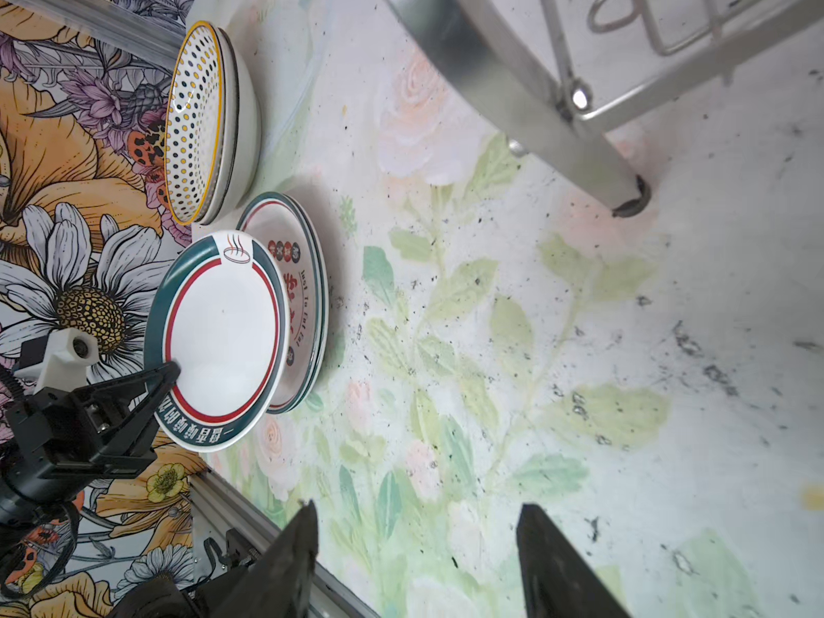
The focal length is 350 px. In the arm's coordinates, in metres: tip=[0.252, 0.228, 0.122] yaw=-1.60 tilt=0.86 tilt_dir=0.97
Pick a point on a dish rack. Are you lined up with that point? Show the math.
Dish rack: at (539, 106)
Where the gripper would land if it went straight down: (569, 425)
Offset right in the picture ≈ 0.027 m (measured in the arm's xy plane; from this camera angle, the point appears left of the landing spot)
Offset up in the picture ≈ 0.099 m
Picture right, in the arm's axes = (cos(yaw), sin(yaw)) = (cos(-1.60), sin(-1.60)) = (-0.029, -1.000)
Picture up, in the arm's axes = (-sin(yaw), cos(yaw)) = (1.000, -0.029)
Move = offset right × picture right + offset up × picture up = 0.027 × (-0.029, -1.000) + 0.099 × (1.000, -0.029) = (0.098, -0.030) m
New position = tip + move = (0.252, 0.228) + (0.098, -0.030) = (0.350, 0.198) m
Length of the move = √(0.098² + (-0.030)²) = 0.102 m
Lined up (within 0.02 m)? 0.102 ≥ 0.02, so no
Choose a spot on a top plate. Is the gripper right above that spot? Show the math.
Top plate: at (218, 313)
Where the gripper would land if it went straight down: (569, 425)
Offset right in the picture ≈ -0.302 m
Offset up in the picture ≈ 0.051 m
Picture right, in the arm's axes = (cos(yaw), sin(yaw)) = (cos(-1.60), sin(-1.60)) = (-0.029, -1.000)
Picture up, in the arm's axes = (-sin(yaw), cos(yaw)) = (1.000, -0.029)
Move = offset right × picture right + offset up × picture up = -0.302 × (-0.029, -1.000) + 0.051 × (1.000, -0.029) = (0.060, 0.301) m
New position = tip + move = (0.252, 0.228) + (0.060, 0.301) = (0.312, 0.529) m
Length of the move = √(0.060² + 0.301²) = 0.307 m
Lined up (within 0.02 m)? 0.307 ≥ 0.02, so no
